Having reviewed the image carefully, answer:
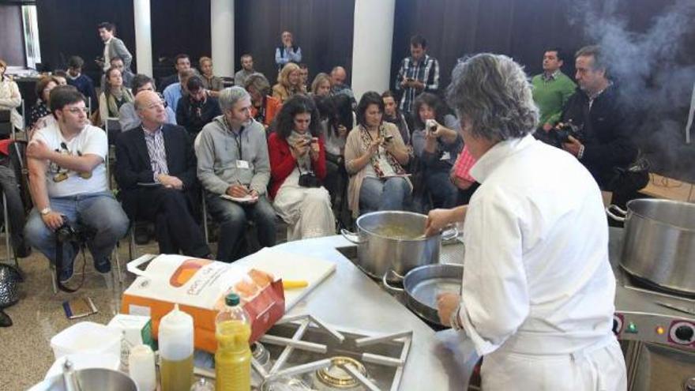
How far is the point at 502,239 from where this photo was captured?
44.8 inches

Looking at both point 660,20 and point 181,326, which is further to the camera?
point 660,20

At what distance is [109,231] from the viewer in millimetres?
3127

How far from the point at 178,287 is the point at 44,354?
1834mm

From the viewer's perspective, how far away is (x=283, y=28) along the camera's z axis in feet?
36.3

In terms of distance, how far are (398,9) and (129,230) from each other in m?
5.65

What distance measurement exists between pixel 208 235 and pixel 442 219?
2852mm

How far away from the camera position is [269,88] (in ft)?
17.6

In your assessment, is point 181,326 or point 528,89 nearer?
point 181,326

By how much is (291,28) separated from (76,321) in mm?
8762

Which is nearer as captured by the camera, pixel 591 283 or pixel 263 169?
pixel 591 283

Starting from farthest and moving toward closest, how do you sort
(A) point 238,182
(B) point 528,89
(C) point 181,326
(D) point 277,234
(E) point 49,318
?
(D) point 277,234, (A) point 238,182, (E) point 49,318, (B) point 528,89, (C) point 181,326

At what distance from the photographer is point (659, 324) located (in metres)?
1.67

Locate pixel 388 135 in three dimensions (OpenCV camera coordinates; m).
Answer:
(0.30, -0.44, 4.14)

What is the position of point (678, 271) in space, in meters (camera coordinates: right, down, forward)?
(1.02, 0.23, 1.74)

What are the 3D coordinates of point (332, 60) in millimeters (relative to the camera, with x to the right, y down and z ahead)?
(-264, -2313, 9664)

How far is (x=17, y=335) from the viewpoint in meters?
2.82

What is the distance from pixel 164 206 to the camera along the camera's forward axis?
336 centimetres

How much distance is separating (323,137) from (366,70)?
302 centimetres

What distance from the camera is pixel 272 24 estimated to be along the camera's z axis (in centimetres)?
1136

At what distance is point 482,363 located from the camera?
1382 mm

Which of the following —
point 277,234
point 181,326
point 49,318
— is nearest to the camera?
point 181,326

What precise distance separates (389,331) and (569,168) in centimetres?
58
